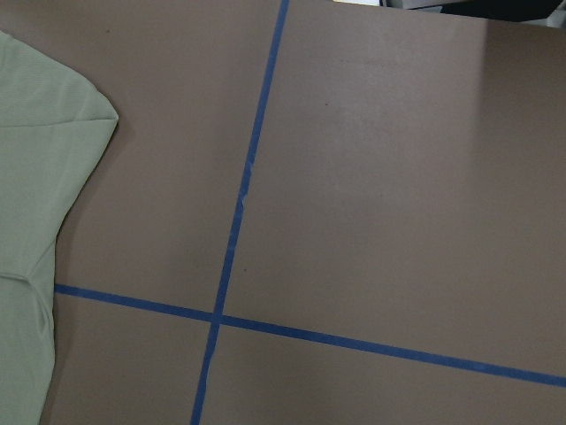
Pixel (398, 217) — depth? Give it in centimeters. 45.4
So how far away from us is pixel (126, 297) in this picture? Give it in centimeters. 45.7
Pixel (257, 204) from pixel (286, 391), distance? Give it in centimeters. 20.3
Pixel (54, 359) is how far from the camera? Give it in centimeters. 44.5
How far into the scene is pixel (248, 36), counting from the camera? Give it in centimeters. 50.6
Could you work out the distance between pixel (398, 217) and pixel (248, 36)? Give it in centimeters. 28.5
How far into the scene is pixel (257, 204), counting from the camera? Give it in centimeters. 46.7
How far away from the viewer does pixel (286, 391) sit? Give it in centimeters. 42.9
